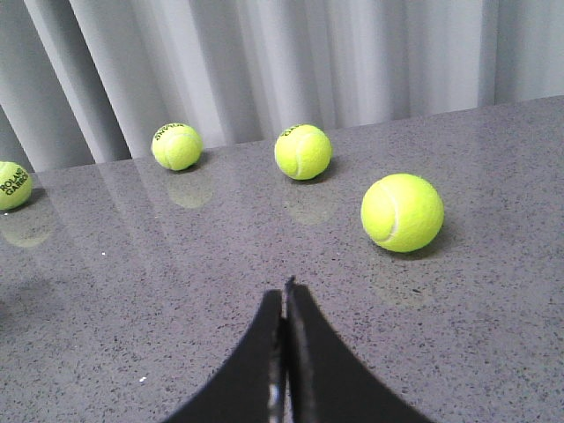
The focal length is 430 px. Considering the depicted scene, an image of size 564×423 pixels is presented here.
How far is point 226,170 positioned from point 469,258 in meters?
0.343

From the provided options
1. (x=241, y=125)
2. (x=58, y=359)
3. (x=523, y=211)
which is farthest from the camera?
(x=241, y=125)

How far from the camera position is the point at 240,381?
2.85 inches

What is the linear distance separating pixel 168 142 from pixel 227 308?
0.997 feet

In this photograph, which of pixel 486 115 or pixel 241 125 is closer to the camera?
pixel 486 115

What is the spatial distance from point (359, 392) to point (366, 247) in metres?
0.332

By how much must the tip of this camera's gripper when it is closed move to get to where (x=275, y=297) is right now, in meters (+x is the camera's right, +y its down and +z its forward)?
(-0.004, -0.009, -0.011)

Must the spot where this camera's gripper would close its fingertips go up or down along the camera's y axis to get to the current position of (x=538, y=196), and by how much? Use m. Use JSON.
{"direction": "up", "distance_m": 0.037}

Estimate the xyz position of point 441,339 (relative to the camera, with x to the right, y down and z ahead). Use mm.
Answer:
(109, 93, 294)

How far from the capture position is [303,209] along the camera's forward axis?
1.547ft

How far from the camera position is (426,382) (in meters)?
0.270

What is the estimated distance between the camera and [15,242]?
53.4 centimetres

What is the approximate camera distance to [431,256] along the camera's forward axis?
14.42 inches

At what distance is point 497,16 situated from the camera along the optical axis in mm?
578

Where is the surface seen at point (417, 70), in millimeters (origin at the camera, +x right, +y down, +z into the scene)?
(199, -189, 630)

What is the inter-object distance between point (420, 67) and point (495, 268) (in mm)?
377

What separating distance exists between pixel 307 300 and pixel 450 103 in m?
0.607

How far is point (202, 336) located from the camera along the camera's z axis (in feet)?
1.112

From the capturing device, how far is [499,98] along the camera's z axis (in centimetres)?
64.2

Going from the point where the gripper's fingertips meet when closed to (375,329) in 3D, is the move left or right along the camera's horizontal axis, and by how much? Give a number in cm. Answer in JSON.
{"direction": "right", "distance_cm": 6.6}

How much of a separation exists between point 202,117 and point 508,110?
43.8cm

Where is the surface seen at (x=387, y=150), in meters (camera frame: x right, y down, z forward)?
(0.138, -0.065, 0.555)

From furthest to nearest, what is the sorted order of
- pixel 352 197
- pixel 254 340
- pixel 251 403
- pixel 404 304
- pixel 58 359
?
pixel 352 197
pixel 58 359
pixel 404 304
pixel 254 340
pixel 251 403

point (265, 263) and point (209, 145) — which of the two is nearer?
point (265, 263)

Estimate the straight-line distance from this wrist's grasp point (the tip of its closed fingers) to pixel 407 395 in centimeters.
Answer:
18.7

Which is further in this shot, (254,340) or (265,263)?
(265,263)

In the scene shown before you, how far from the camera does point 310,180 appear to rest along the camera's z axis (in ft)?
1.726
